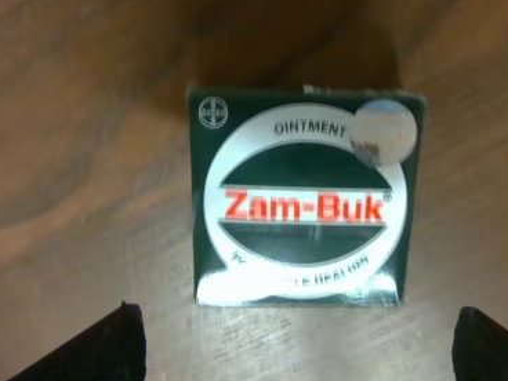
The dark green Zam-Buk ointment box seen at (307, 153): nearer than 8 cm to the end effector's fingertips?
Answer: Yes
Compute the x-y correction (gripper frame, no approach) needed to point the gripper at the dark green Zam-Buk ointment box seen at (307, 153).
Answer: Right: 0.2 cm, up: 2.7 cm
